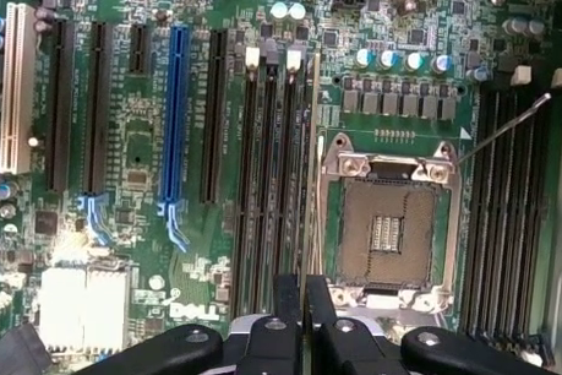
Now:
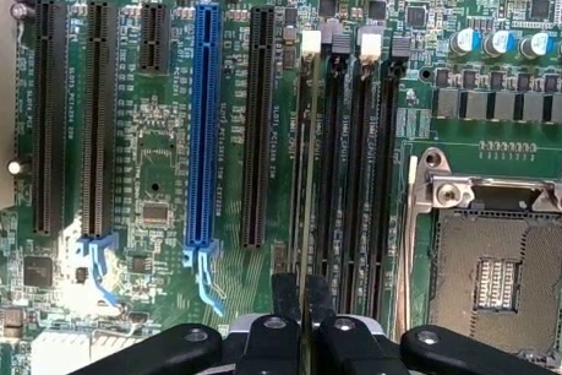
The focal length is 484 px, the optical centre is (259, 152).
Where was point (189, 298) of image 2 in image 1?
[161, 243]
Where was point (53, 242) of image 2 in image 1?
[58, 199]
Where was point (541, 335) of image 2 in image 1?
[418, 270]
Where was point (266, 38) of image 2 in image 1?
[221, 52]
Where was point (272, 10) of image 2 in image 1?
[226, 31]
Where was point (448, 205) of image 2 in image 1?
[351, 174]
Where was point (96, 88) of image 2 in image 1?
[95, 85]
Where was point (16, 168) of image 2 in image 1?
[34, 142]
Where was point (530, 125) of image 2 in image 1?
[410, 118]
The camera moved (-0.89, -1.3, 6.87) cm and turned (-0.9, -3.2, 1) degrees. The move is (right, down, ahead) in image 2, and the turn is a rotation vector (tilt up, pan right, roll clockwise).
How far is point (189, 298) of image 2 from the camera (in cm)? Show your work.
Same point in image 1: (161, 243)
Lens distortion: small
With the camera's turn undone = (161, 243) rotated by (0.9, 3.2, -1) degrees = (191, 236)
Disparity in y = 236 - 298 = -62 px
Pixels from centre = 236 - 152 = 84 px
Depth = (focal length × move down - pixels from centre × move ahead) / disparity = (484 × (-1.3) - 84 × 6.87) / (-62) = (-629.2 - 577.08) / (-62) = -1206.28 / (-62) = 19.5 cm
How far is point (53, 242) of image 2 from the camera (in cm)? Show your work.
Same point in image 1: (58, 199)
Lens distortion: small
With the camera's turn undone = (58, 199) rotated by (0.9, 3.2, -1) degrees = (90, 194)
Disparity in y = 194 - 242 = -48 px
Pixels from centre = 194 - 152 = 42 px
Depth = (focal length × move down - pixels from centre × move ahead) / disparity = (484 × (-1.3) - 42 × 6.87) / (-48) = (-629.2 - 288.54) / (-48) = -917.74 / (-48) = 19.1 cm
